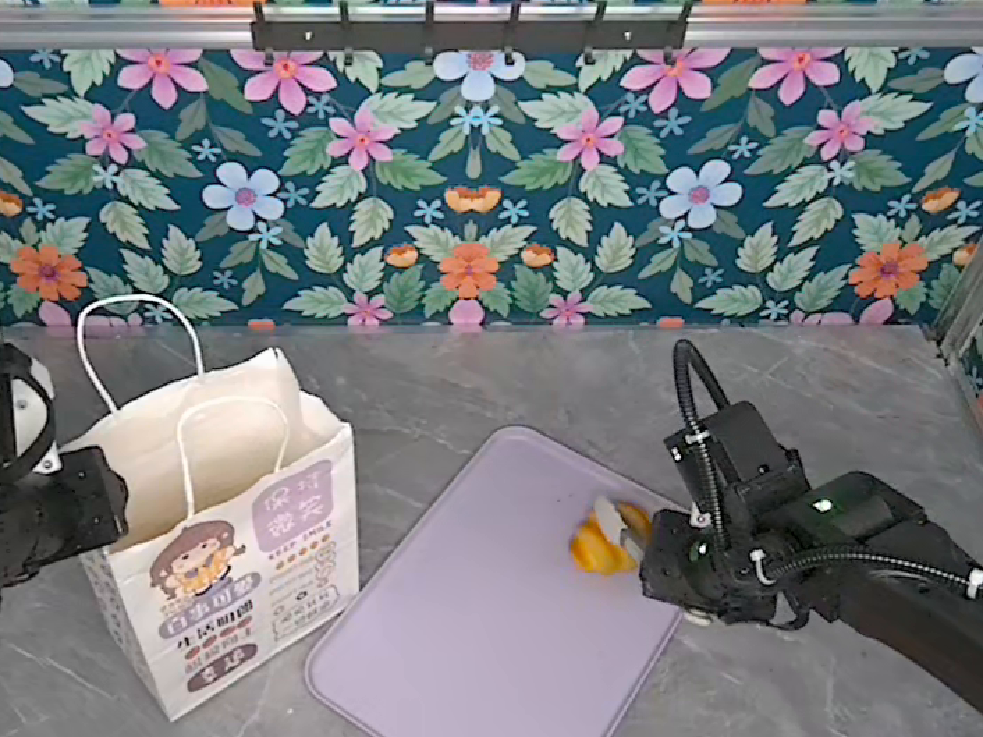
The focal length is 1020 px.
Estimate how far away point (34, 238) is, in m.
1.168
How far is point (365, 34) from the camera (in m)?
0.941
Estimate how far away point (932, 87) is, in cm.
101.5
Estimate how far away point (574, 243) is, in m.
1.169
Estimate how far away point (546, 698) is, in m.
0.932
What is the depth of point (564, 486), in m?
1.090
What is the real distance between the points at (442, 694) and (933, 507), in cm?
56.7
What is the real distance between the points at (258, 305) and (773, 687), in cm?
71.7
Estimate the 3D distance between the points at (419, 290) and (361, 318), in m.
0.087
